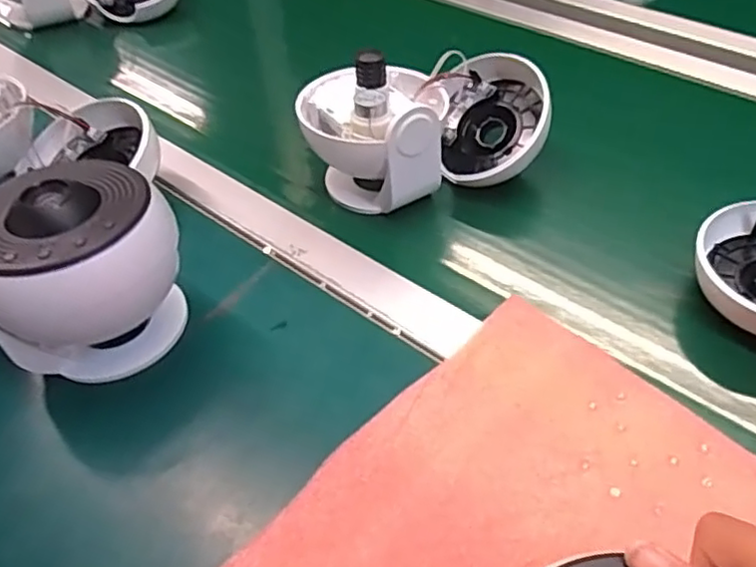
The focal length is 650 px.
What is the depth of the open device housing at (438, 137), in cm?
53.5
